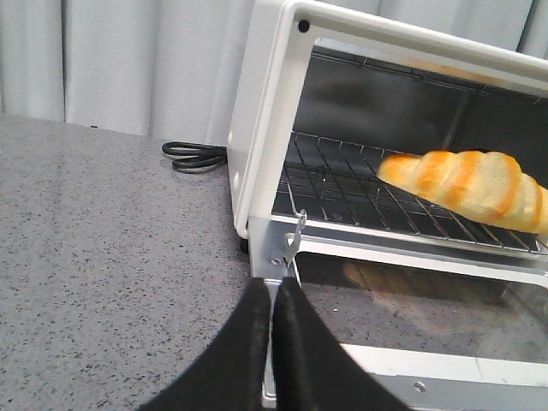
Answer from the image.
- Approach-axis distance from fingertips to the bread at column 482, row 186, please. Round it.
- Around 21 centimetres
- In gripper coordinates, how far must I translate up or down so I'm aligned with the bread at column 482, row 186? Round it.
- 4 centimetres down
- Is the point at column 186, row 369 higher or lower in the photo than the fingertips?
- Lower
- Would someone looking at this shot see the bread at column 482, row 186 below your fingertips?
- No
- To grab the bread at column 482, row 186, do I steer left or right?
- Right
